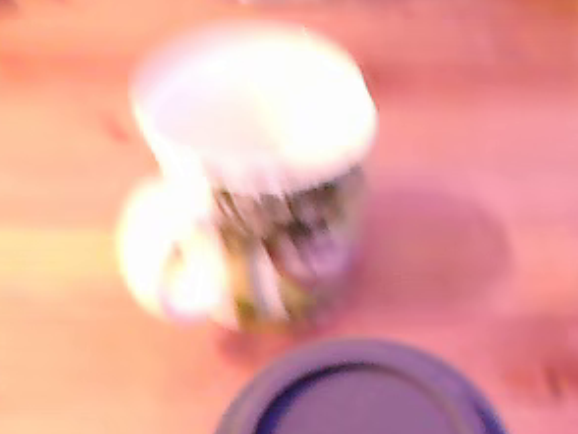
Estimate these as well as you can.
In camera coordinates, the point at x=537, y=162 has a depth of 17 in.
The Euclidean distance from the point at x=264, y=228 to the point at x=2, y=236 measures 6 in.
Comparing how far the point at x=2, y=236 and the point at x=264, y=228 are from the camera, the farther is the point at x=2, y=236.
The camera is separated from the point at x=341, y=222 by 12 in.
The depth gap between the point at x=482, y=378 and the farther point at x=59, y=0 is 9 in.
The camera sees the point at x=26, y=177 at a depth of 17 in.
